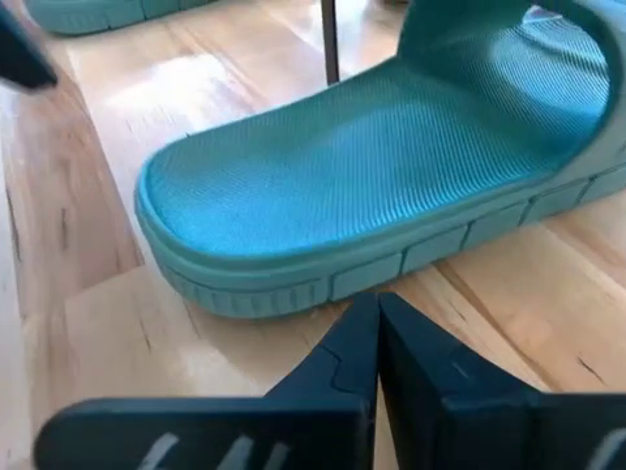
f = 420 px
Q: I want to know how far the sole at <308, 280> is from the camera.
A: Roughly 4.8 in.
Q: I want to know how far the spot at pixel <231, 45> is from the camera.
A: Roughly 11.3 in.
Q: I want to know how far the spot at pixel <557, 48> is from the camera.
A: Roughly 7.0 in.
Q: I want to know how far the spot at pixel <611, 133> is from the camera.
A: Roughly 4.9 in.
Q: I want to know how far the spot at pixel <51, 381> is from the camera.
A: Roughly 5.3 in.
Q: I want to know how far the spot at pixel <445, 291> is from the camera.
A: Roughly 5.5 in.
